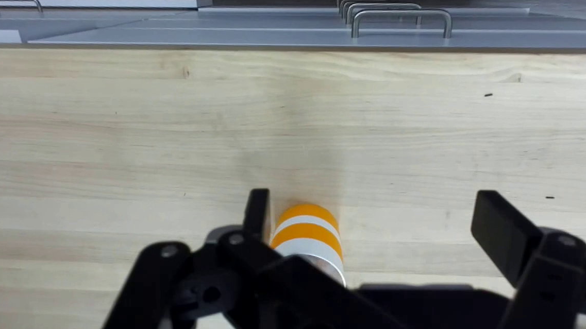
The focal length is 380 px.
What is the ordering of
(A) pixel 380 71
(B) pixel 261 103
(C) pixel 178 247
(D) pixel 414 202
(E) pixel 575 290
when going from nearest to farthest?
1. (E) pixel 575 290
2. (C) pixel 178 247
3. (A) pixel 380 71
4. (B) pixel 261 103
5. (D) pixel 414 202

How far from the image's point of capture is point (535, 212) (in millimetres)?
368

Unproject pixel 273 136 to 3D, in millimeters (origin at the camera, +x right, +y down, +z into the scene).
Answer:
(-18, -26, 354)

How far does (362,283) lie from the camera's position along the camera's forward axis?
422 mm

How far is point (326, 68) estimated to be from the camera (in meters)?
0.323

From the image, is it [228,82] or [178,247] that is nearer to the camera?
[178,247]

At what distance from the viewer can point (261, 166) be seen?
1.209 ft

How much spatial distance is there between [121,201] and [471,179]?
0.352 meters

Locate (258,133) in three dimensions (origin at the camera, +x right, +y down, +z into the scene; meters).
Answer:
(-0.032, -0.029, 0.354)

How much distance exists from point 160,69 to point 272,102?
10.2cm

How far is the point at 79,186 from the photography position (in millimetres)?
395

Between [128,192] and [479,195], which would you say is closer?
[479,195]

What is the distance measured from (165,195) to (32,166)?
13.5 cm

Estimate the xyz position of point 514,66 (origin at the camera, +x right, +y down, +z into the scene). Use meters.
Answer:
(0.184, -0.082, 0.310)

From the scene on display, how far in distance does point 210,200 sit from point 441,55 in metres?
0.257

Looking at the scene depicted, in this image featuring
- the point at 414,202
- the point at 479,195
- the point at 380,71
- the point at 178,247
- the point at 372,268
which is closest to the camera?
the point at 178,247

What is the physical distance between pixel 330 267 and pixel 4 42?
35.5 cm

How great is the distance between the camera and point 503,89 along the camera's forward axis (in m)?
0.319

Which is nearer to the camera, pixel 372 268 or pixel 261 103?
pixel 261 103

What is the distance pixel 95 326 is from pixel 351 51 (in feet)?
1.494

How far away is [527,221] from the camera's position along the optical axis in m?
0.128

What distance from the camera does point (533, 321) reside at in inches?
2.91

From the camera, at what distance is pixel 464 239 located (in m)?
0.387
